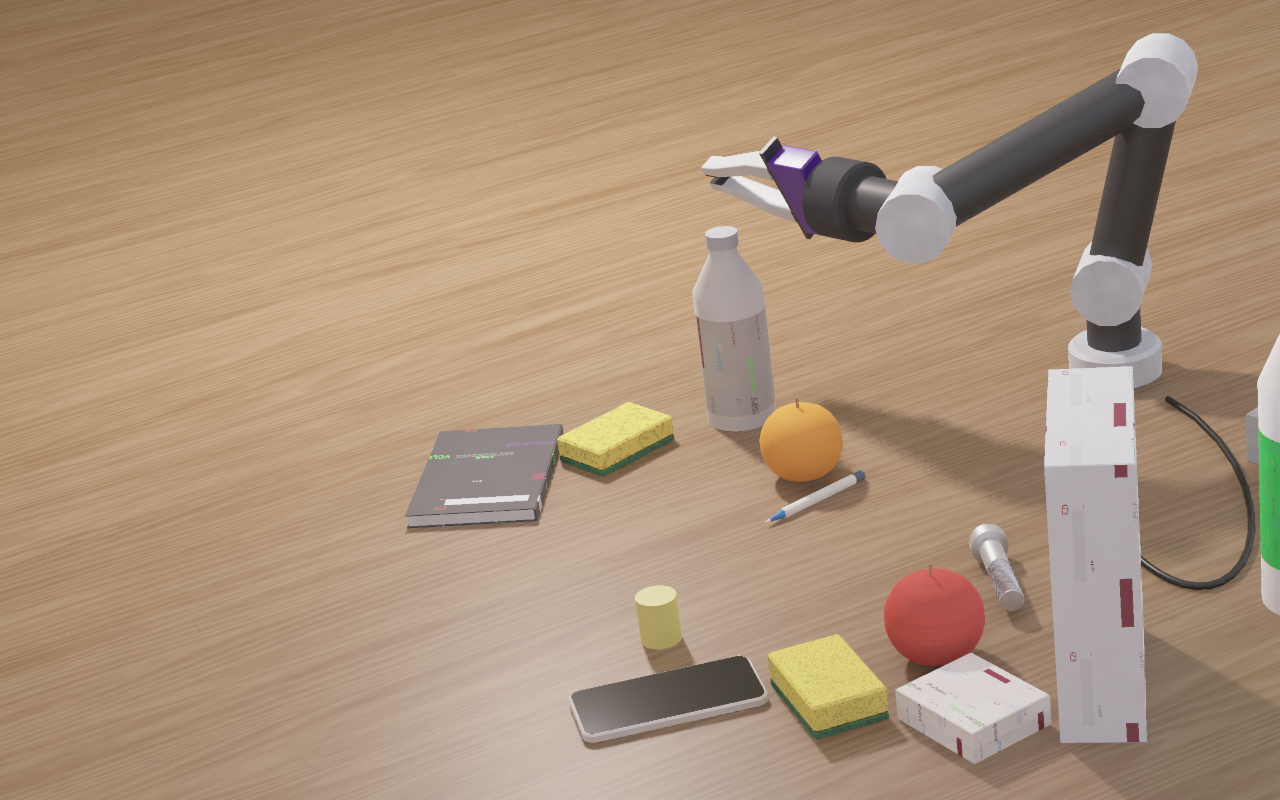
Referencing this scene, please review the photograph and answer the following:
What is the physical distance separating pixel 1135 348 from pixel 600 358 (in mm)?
549

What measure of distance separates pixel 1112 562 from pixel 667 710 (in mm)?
369

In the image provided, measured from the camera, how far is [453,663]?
203.0 centimetres

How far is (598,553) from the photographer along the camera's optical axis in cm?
217.4

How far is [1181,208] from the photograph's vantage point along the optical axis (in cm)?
274.7

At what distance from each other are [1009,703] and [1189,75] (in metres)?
0.677

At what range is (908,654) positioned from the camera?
6.293ft

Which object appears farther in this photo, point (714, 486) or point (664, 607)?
point (714, 486)

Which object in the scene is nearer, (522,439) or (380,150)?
(522,439)

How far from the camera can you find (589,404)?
8.074 feet

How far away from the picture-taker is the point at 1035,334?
97.87 inches

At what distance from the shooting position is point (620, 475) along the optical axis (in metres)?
2.309

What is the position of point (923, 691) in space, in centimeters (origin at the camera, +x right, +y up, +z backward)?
(21.0, -21.6, -185.6)

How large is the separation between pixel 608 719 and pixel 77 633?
20.59 inches

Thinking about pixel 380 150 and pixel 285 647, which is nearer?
pixel 285 647

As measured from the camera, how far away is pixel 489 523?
2.251 meters

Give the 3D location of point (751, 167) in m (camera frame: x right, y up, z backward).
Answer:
(0.104, 0.216, -2.333)
